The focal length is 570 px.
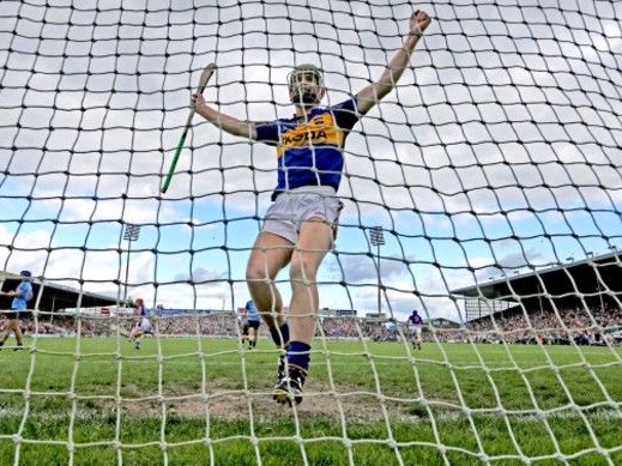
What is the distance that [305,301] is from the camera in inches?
116

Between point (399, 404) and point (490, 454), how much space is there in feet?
4.30

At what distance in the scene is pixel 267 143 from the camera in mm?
3460

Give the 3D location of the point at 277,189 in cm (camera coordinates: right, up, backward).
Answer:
(-18, 23, -298)

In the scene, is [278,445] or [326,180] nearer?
[278,445]

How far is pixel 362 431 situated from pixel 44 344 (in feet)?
63.7

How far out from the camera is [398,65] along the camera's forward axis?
3649mm

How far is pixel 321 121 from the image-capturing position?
346 cm

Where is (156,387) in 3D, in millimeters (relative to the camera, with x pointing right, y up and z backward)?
(-1177, -1177, -4265)

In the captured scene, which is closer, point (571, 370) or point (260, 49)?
point (260, 49)

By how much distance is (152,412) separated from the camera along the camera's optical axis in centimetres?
320

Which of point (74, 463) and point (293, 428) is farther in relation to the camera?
point (293, 428)

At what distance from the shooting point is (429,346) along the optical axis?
61.2 ft

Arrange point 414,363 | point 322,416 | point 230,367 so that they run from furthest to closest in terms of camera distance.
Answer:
1. point 230,367
2. point 322,416
3. point 414,363

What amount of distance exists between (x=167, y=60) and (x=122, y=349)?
12118 mm

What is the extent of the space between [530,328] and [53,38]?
378 centimetres

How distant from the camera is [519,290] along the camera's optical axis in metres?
36.3

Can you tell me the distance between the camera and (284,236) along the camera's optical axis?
327 centimetres

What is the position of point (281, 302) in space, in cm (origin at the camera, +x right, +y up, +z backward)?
(-19, -43, -352)

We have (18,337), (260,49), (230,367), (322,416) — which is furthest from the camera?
(18,337)

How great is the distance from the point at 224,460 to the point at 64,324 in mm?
38158

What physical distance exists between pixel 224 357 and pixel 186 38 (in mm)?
5538

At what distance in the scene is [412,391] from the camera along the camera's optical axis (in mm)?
4378
